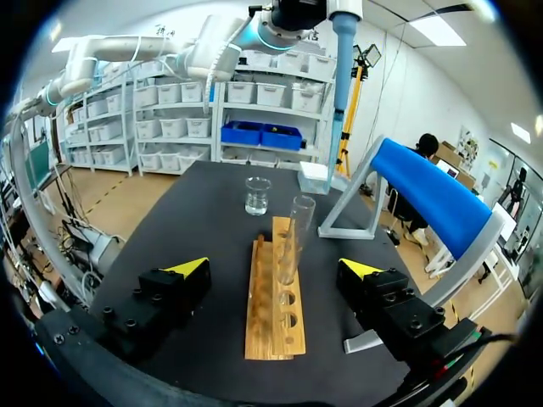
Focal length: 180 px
depth from camera for the point at (x=233, y=259)
(A) 67.3 cm
(B) 16.7 cm
(C) 33.5 cm
(D) 8.3 cm
(C)
please estimate depth for the test tube @ (x=297, y=234)
(A) 182.2 cm
(B) 17.3 cm
(C) 83.0 cm
(D) 37.9 cm
(B)
Does the point at (x=421, y=124) or the pipette @ (x=342, y=52) sit farther from the camera?
(A) the pipette @ (x=342, y=52)
(B) the point at (x=421, y=124)
(B)
Tell which is farther away: the point at (x=315, y=178) or the point at (x=252, y=119).
(A) the point at (x=252, y=119)
(B) the point at (x=315, y=178)
(A)
